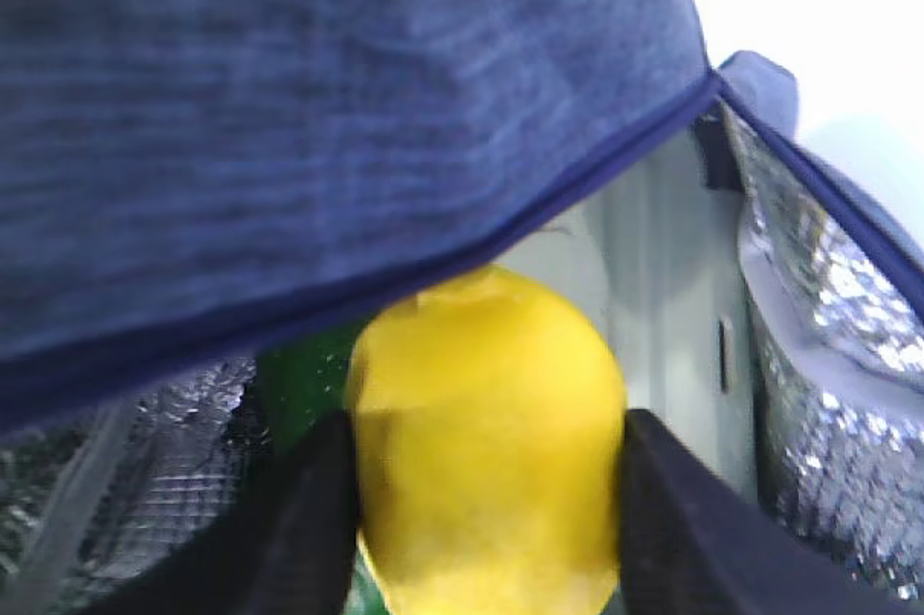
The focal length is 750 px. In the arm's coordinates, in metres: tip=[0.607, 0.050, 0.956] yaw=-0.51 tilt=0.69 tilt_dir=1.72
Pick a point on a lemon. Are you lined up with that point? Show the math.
Lemon: at (486, 463)
Spot straight below the gripper: (485, 462)
Error right in the image ≈ 0.008 m
Error up in the image ≈ 0.002 m
Image right, in the arm's axes = (cos(yaw), sin(yaw)) = (cos(-0.51), sin(-0.51)) = (0.873, -0.488)
Image up, in the arm's axes = (-sin(yaw), cos(yaw)) = (0.488, 0.873)
Move = error right × image right + error up × image up = 0.008 × (0.873, -0.488) + 0.002 × (0.488, 0.873) = (0.008, -0.002) m
Target = tip + move = (0.607, 0.050) + (0.008, -0.002) = (0.615, 0.048) m
Length of the move = √(0.008² + (-0.002)²) = 0.008 m
Lined up (within 0.02 m)? 0.008 < 0.02, so yes
